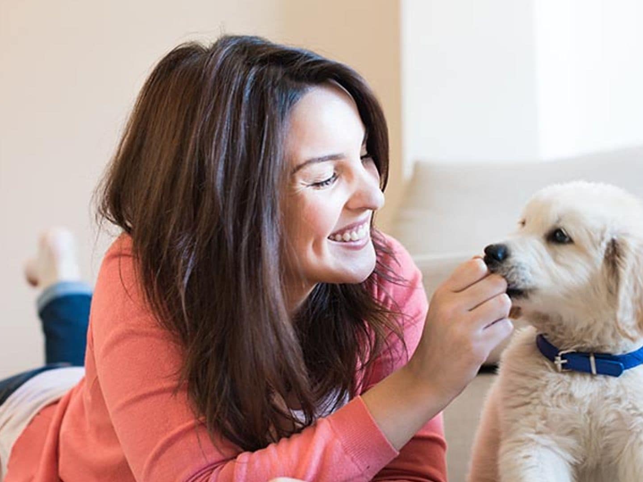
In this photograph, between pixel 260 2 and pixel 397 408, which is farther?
pixel 260 2

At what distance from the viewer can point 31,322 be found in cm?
313

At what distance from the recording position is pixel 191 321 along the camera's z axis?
1.01 metres

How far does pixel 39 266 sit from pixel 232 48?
1.47m

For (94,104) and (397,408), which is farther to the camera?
(94,104)

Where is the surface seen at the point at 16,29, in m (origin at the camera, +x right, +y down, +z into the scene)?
(-1.08, -0.75, 3.16)

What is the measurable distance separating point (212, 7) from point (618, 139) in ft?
4.70

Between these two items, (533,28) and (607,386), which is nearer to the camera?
(607,386)

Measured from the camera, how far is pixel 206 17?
3106 millimetres

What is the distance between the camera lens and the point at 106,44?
313 centimetres

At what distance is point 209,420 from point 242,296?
0.14m

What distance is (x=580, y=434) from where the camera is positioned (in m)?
1.10

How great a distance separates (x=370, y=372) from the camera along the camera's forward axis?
1199 millimetres

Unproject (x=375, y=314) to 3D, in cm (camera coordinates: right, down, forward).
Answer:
(7, 10, 121)

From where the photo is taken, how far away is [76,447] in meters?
1.20

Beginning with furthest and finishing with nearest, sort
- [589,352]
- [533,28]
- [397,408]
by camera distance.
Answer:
[533,28]
[589,352]
[397,408]

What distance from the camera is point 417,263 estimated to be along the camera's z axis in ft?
6.35

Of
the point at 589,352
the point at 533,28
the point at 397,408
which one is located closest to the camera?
the point at 397,408

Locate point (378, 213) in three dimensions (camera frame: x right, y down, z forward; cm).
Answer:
(19, -9, 293)

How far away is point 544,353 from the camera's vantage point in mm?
1166

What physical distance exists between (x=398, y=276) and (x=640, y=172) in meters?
1.15

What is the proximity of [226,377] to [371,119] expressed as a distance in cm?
39

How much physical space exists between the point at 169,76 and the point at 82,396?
0.50 meters
